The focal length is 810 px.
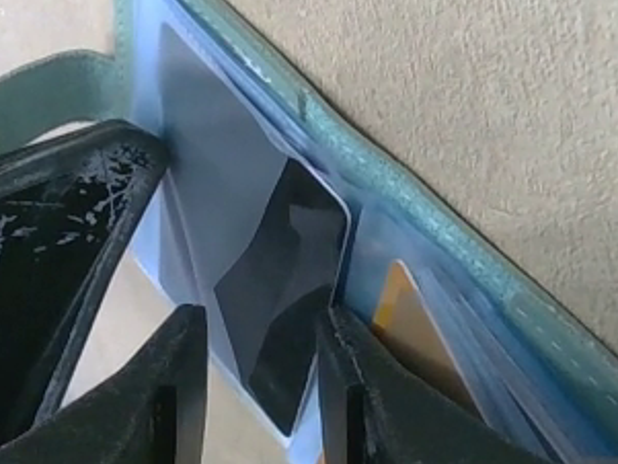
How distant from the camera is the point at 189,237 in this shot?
185 millimetres

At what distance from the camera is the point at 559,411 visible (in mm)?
111

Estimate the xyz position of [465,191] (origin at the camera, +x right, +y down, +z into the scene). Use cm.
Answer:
(2.1, -0.5, 10.9)

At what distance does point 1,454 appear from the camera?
0.079 meters

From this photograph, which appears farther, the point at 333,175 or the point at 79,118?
the point at 79,118

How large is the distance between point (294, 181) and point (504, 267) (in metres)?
0.045

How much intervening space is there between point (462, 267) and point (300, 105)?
0.120ft

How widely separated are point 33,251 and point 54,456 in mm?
84

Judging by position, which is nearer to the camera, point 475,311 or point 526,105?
point 526,105

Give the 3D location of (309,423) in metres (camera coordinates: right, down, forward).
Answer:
(0.000, 0.043, 0.181)

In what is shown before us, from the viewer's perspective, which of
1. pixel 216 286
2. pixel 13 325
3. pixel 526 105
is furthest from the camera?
pixel 216 286

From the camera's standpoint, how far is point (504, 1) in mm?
90

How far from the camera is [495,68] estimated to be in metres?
0.095

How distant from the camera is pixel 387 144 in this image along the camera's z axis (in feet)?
0.387

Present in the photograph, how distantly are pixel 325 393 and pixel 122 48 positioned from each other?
0.087 meters

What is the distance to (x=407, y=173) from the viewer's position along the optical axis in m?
0.117

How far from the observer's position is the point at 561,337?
0.104 metres

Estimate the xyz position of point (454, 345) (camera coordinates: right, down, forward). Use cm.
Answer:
(2.2, 1.7, 12.3)

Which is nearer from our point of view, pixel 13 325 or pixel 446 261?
pixel 446 261

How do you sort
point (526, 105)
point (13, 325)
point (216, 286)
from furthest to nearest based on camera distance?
point (216, 286) → point (13, 325) → point (526, 105)

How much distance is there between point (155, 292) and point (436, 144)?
14.7 centimetres

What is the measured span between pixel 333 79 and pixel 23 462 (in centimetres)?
7.1

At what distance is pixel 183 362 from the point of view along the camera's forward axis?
11.6cm
